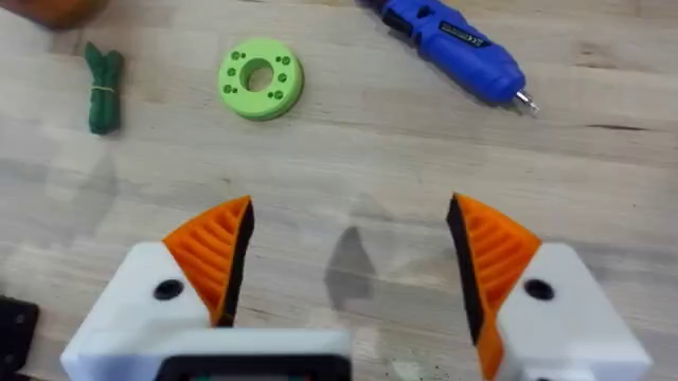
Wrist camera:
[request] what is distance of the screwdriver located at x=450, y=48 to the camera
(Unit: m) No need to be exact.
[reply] 0.36 m
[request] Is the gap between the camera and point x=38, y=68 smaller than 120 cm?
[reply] Yes
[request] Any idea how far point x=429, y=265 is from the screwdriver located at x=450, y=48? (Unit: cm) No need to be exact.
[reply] 20 cm
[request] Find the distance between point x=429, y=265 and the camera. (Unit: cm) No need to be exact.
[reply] 37 cm
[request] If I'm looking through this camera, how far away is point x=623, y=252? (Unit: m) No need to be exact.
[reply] 0.35 m
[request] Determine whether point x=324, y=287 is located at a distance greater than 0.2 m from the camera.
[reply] Yes
